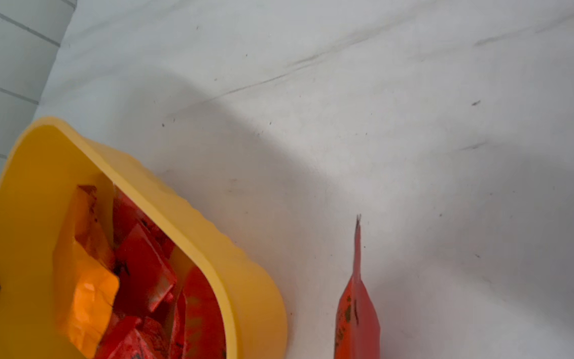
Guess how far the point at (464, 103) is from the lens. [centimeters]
~16.8 cm.
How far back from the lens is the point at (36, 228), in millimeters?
~302 mm.
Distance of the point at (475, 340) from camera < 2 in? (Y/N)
N.
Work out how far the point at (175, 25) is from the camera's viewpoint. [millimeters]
~343 mm.
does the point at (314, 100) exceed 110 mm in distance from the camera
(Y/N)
Y.
